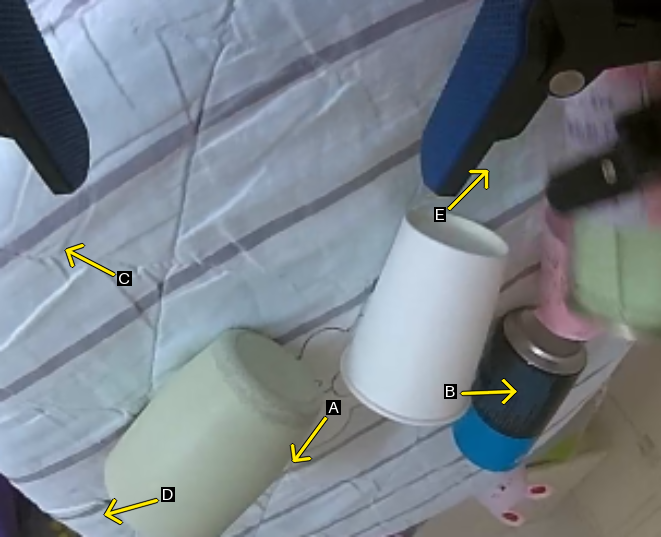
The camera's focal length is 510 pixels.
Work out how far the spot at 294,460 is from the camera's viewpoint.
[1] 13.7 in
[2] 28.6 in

[1]

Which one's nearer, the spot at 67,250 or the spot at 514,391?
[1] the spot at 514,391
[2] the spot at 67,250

[2]

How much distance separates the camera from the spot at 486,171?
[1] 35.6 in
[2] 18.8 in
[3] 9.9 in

[3]

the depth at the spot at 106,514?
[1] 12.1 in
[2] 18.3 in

[1]

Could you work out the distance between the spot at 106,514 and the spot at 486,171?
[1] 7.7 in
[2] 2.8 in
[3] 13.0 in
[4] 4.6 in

[3]

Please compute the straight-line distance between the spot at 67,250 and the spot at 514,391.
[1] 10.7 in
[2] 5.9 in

[1]

